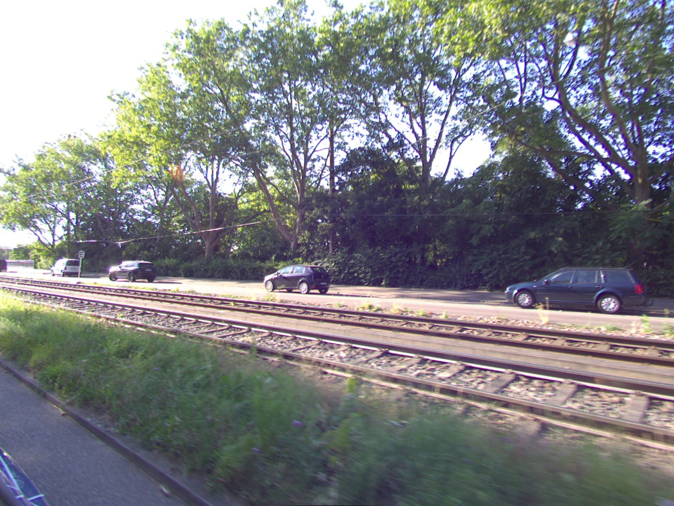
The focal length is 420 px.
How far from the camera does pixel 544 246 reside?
67.7 ft

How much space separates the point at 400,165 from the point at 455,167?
27.7ft

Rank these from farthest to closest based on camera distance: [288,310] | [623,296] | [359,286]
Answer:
[359,286] > [623,296] > [288,310]

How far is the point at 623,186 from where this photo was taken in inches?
855

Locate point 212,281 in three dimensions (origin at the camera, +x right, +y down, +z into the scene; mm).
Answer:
(-10664, 2317, 35828)

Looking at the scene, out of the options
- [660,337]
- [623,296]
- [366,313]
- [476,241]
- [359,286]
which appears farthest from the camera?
[359,286]

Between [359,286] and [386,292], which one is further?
[359,286]

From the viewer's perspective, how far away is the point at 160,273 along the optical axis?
4113 cm

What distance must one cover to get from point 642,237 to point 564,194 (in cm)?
495

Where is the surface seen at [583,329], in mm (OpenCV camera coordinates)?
(4940, 1480, 8461)

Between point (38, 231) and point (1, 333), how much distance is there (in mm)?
70118

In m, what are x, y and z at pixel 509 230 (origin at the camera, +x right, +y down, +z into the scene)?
(9.34, -1.16, 22.84)

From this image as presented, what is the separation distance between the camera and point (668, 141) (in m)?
19.3

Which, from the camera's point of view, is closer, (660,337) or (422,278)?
(660,337)

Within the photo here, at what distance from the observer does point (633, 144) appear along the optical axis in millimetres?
20883

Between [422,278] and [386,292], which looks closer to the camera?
[386,292]

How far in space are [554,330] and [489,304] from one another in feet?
29.0

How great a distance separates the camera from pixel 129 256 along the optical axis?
45.7 m

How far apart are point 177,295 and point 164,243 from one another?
101 ft

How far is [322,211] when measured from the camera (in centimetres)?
2658

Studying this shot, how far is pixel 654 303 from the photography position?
43.5 feet

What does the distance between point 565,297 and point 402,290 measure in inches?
388

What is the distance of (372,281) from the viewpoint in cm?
2549
